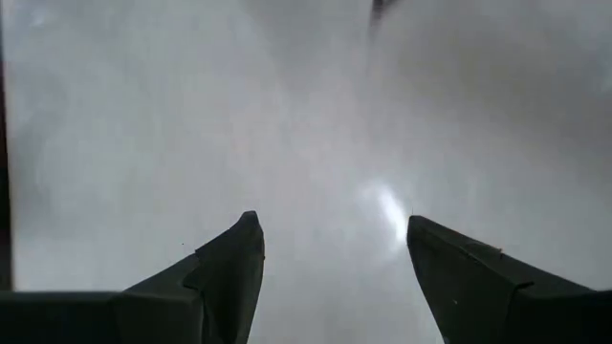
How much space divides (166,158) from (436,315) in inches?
9.50

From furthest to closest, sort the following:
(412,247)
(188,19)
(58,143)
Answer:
(188,19) → (58,143) → (412,247)

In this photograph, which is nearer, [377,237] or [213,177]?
[377,237]

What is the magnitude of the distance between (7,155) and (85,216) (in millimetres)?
108

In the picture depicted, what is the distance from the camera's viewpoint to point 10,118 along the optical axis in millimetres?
293

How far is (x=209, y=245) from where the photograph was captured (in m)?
0.08

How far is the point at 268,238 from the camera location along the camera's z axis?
23.1 centimetres

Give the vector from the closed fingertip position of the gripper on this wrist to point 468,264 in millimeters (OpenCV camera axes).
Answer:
(27, 3, -36)

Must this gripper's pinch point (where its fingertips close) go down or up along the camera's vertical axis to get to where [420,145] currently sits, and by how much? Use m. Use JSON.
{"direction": "up", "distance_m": 0.041}

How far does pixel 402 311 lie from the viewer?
20.6 centimetres

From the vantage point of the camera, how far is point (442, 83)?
26.9 cm

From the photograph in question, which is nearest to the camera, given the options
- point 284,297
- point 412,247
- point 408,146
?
point 412,247

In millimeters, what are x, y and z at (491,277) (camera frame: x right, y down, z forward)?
(38, 22, 65)

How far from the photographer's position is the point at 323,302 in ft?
0.69

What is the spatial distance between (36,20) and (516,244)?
0.51m

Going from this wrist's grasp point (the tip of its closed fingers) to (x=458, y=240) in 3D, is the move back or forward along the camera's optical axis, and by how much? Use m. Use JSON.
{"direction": "back", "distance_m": 0.025}

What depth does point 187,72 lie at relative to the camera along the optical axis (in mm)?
295

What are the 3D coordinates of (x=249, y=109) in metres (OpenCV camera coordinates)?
(-0.054, -0.056, 0.274)

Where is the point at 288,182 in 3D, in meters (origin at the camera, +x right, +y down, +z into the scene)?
(-0.018, 0.007, 0.246)

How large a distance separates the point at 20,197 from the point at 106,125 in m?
0.09

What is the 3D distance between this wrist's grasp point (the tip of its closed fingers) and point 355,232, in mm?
123

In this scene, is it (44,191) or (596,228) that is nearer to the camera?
(596,228)

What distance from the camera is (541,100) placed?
255 mm

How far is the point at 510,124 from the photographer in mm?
250

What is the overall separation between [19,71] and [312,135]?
1.021ft

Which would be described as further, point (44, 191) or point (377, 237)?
point (44, 191)

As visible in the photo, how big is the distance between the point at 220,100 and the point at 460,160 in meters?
0.21
